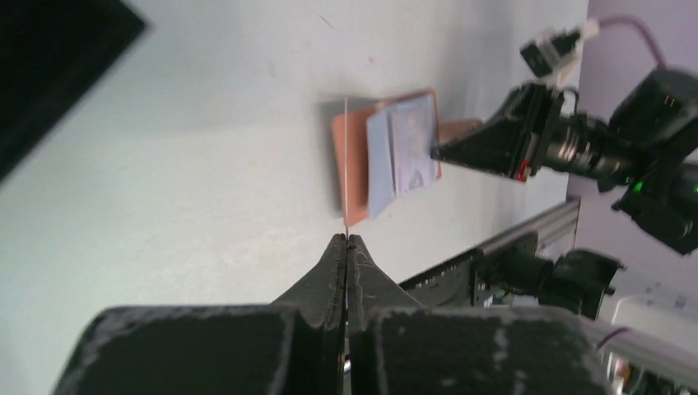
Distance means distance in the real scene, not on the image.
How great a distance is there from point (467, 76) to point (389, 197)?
19.5cm

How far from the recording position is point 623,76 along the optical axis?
64.7cm

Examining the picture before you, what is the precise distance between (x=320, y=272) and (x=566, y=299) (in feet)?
1.602

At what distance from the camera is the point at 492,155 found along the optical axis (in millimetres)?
373

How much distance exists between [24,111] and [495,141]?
0.365 m

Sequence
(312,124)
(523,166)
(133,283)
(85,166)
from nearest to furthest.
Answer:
(85,166) < (133,283) < (312,124) < (523,166)

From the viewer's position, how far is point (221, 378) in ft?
0.097

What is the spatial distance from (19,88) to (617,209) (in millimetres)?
465

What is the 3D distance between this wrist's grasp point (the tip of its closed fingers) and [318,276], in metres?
0.054

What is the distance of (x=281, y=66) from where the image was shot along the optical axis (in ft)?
0.927

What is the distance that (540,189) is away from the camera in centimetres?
63.2

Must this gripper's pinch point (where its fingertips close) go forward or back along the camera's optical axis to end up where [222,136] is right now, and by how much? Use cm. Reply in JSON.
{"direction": "forward", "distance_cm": 11.3}

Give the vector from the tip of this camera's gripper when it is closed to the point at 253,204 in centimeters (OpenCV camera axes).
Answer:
(-7.7, -1.3, 13.9)

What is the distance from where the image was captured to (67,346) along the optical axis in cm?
22.3

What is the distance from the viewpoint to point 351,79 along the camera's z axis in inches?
12.89

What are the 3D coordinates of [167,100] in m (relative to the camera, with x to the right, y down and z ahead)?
(-0.123, -0.066, 0.235)

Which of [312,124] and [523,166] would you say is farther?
[523,166]

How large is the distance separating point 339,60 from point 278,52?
0.061 metres

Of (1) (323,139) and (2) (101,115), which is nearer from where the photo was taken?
(2) (101,115)

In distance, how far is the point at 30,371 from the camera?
21.4cm

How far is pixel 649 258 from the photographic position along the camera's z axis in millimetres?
683

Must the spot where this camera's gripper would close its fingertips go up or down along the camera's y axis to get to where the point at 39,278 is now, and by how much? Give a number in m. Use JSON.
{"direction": "down", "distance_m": 0.030}

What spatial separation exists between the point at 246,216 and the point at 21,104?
0.162m

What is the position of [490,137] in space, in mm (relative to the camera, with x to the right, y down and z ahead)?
(147, -65, 371)

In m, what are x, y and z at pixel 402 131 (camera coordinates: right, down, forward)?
(0.053, -0.070, 0.365)

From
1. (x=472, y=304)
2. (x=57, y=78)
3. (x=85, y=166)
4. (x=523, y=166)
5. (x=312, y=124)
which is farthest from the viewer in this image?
(x=472, y=304)
